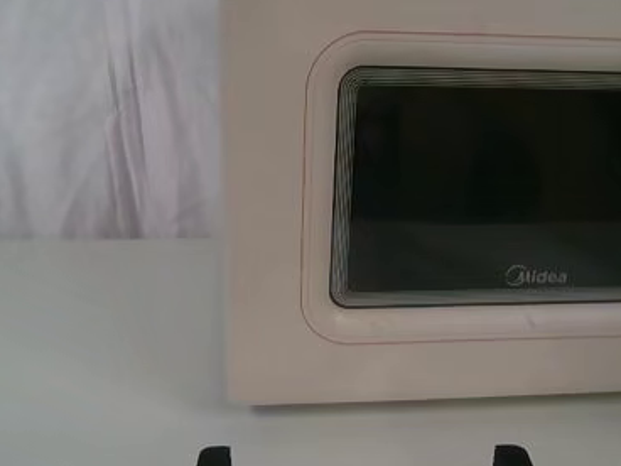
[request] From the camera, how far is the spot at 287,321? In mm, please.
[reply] 361
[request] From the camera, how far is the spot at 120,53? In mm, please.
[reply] 641
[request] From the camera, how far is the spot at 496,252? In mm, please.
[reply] 361
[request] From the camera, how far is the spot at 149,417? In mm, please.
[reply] 394
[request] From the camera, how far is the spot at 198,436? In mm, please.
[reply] 380
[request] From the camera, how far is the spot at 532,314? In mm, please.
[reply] 375
